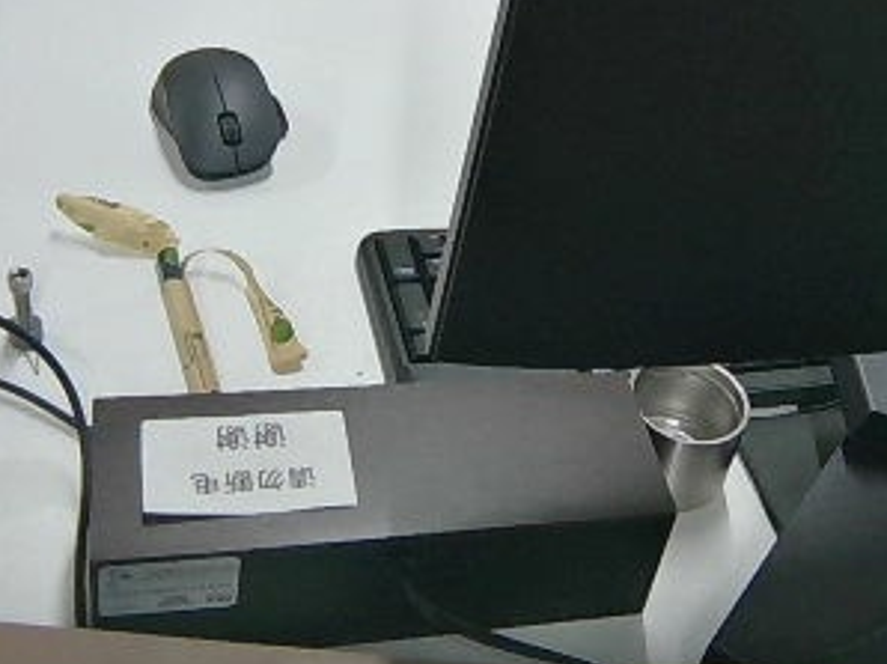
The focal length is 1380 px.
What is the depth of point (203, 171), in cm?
76.4
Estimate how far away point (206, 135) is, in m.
0.772
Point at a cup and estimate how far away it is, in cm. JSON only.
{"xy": [692, 403], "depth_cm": 65.7}
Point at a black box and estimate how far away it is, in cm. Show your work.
Pixel: (513, 492)
Endpoints: (90, 530), (663, 491)
Span in pixels = √((663 - 90)² + (530 - 491)²) = 574 px
True span ≈ 22.2 cm
Depth = focal length × true span / span in pixels = 1380 × 22.2 / 574 = 53.4 cm
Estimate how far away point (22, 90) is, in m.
0.808
